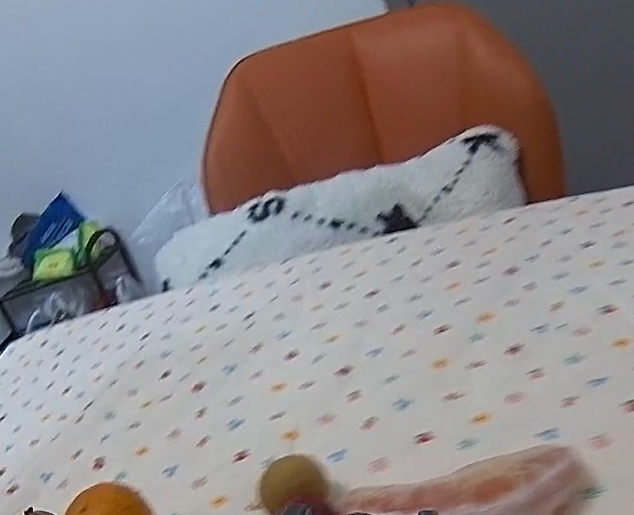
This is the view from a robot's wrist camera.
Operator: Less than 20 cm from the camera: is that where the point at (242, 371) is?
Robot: nope
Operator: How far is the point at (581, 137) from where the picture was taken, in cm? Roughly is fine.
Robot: 173 cm
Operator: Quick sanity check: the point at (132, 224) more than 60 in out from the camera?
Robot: yep
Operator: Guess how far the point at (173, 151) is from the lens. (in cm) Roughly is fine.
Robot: 193 cm
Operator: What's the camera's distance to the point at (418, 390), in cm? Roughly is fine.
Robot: 29 cm
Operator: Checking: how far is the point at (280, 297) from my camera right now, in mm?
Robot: 446 mm
